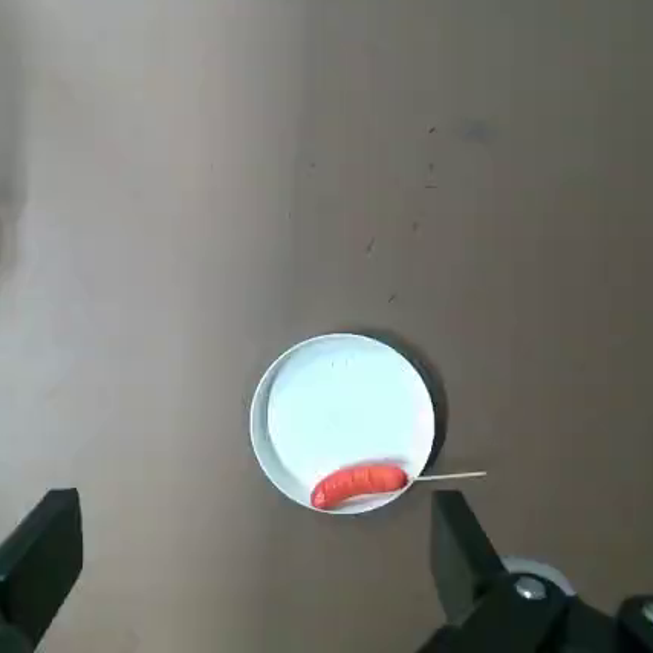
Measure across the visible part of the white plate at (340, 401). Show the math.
Real size ≈ 18.6 cm
Edges: (251, 441), (427, 389)
Apparent size = √((427 - 251)² + (441 - 389)²) = 184 px
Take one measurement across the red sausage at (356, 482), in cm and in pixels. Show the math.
Real size ≈ 9.4 cm
Edges: (311, 495), (402, 470)
Apparent size = √((402 - 311)² + (495 - 470)²) = 94 px
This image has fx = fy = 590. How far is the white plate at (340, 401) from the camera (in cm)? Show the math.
Distance = focal length · real size / apparent size = 590 · 18.6 / 184 = 59.6 cm
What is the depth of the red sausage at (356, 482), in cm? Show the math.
Distance = focal length · real size / apparent size = 590 · 9.4 / 94 = 59.0 cm
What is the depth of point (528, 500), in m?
0.599
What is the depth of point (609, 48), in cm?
57.1
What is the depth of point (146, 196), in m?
0.613
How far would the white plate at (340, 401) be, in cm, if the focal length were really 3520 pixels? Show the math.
Distance = focal length · real size / apparent size = 3520 · 18.6 / 184 = 355.8 cm
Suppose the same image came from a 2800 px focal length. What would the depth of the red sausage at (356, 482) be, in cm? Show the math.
Distance = focal length · real size / apparent size = 2800 · 9.4 / 94 = 280.0 cm
